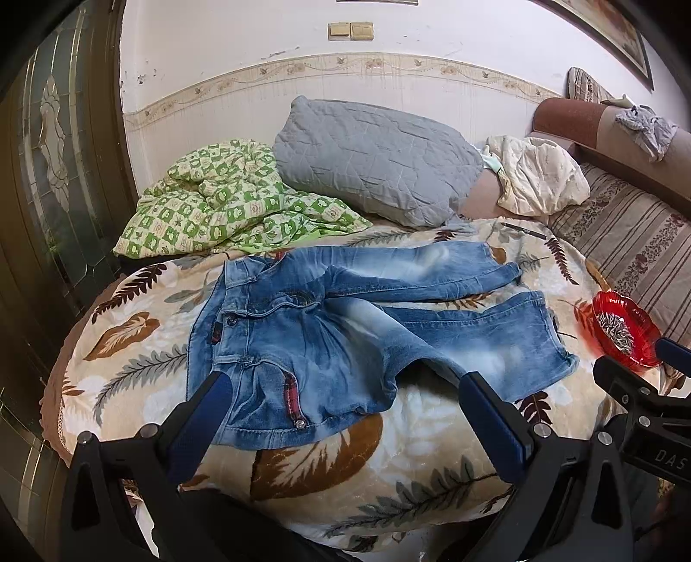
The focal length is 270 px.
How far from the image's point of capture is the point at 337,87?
0.776 metres

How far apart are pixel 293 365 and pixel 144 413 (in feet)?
0.726

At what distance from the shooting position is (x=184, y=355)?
0.328 m

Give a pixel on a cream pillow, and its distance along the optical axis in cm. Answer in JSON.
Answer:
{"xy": [536, 173], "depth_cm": 64.4}

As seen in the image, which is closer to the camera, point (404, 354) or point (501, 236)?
point (404, 354)

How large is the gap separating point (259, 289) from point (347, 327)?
0.176 metres

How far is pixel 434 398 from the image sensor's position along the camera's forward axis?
27.6cm

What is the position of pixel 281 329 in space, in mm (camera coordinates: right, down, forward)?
(-86, 45, 357)

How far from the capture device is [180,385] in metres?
0.286

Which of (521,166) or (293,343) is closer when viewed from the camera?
(293,343)

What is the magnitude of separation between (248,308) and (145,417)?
0.224 metres

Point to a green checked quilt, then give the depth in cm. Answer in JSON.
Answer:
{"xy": [225, 203], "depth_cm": 57.3}

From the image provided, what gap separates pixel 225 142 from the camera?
70.8 centimetres

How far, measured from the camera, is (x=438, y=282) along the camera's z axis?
42.8cm

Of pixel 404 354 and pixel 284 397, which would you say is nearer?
pixel 404 354

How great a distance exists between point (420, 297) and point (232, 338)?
0.945 feet

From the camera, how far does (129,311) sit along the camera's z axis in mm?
411

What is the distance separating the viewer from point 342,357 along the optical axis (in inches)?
11.99

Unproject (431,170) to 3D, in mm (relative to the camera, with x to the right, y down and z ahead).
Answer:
(229, -330, 612)

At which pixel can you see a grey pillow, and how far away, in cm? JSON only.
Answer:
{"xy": [372, 160], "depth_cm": 62.0}
